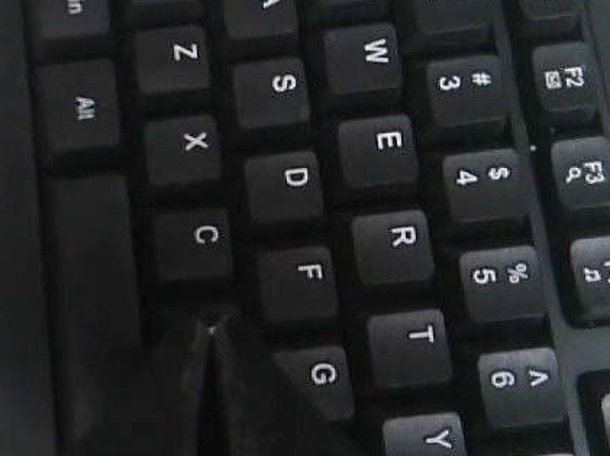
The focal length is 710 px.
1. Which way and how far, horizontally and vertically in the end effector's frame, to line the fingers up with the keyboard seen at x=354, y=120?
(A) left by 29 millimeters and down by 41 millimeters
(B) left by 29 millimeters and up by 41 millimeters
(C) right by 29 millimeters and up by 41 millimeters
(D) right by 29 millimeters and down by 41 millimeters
(C) right by 29 millimeters and up by 41 millimeters
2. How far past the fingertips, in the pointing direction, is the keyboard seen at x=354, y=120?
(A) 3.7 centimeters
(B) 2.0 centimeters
(A) 3.7 centimeters
